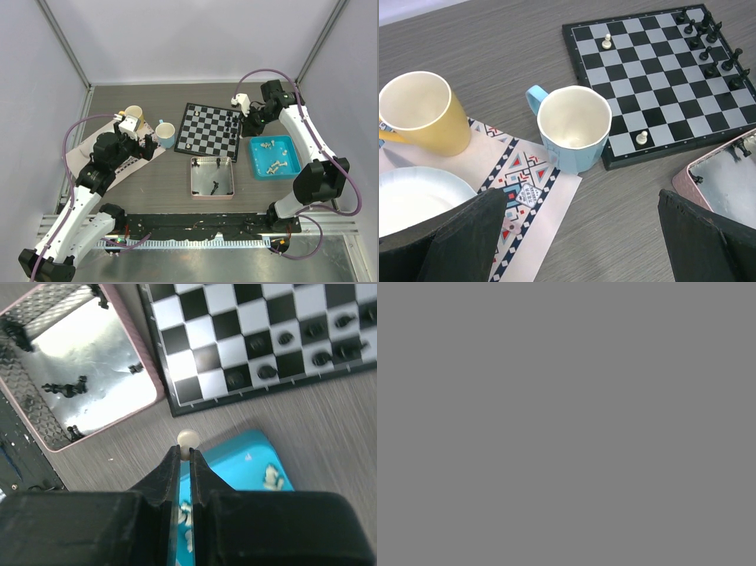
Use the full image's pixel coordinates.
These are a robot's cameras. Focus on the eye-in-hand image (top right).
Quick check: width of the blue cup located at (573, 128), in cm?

Approx. 8.4 centimetres.

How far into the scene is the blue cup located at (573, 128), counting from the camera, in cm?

Approx. 37.7 centimetres.

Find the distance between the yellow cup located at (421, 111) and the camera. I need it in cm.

Approx. 35.1 centimetres.

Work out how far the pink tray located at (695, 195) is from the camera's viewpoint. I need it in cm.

Approx. 34.3 centimetres.

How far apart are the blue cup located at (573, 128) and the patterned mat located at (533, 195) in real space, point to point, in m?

Approx. 0.110 metres.

